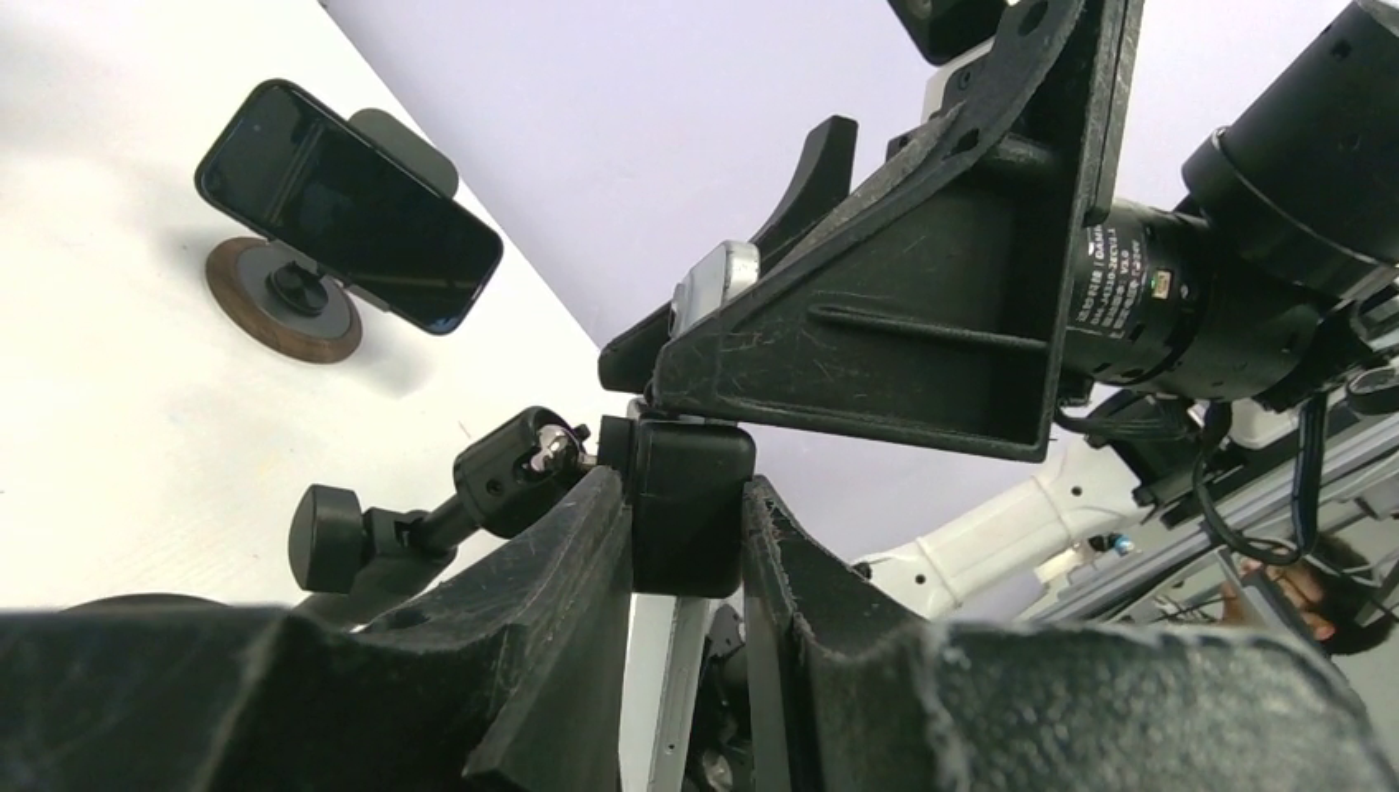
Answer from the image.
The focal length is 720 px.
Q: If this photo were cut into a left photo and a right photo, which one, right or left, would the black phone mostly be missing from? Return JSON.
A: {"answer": "right"}
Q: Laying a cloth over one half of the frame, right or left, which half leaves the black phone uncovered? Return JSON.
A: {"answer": "right"}
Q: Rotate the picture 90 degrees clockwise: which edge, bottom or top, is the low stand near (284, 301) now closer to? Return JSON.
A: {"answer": "top"}
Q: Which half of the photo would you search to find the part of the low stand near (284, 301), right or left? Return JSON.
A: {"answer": "left"}
